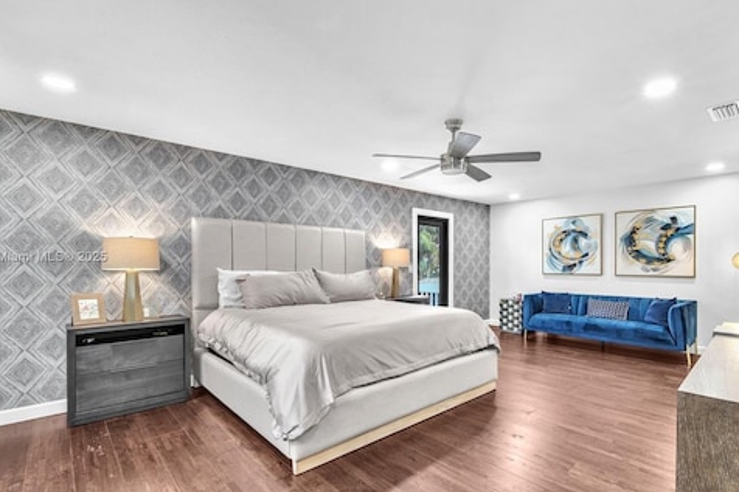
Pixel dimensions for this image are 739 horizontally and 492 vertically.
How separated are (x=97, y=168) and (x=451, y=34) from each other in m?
3.31

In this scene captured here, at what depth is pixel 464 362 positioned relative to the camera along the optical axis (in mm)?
3293

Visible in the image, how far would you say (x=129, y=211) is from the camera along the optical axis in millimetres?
3889

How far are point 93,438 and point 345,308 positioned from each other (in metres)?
2.10

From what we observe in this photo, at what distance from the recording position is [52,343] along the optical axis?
3.50m

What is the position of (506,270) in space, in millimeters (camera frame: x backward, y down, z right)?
(-7206, 478, 2626)

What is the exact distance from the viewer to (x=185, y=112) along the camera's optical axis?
328 cm

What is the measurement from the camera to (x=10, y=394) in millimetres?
3318

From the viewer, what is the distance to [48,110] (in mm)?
3369

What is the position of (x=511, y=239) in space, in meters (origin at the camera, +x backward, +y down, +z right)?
(-7.14, -0.11, 2.69)

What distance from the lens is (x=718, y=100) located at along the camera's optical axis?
261cm

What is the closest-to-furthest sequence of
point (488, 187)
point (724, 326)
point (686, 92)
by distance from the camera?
point (724, 326) → point (686, 92) → point (488, 187)

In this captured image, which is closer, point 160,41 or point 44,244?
point 160,41

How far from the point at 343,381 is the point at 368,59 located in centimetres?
195

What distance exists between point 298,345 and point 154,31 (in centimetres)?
187

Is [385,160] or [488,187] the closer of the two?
[385,160]

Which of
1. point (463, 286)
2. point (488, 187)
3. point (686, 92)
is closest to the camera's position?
point (686, 92)

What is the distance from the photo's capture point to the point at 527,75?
95.0 inches

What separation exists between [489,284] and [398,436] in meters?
5.20

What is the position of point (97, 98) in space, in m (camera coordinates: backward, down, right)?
(-3.07, -1.05, -1.93)

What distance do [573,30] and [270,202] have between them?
11.8 ft

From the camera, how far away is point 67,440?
2.95m

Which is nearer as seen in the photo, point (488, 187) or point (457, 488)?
point (457, 488)
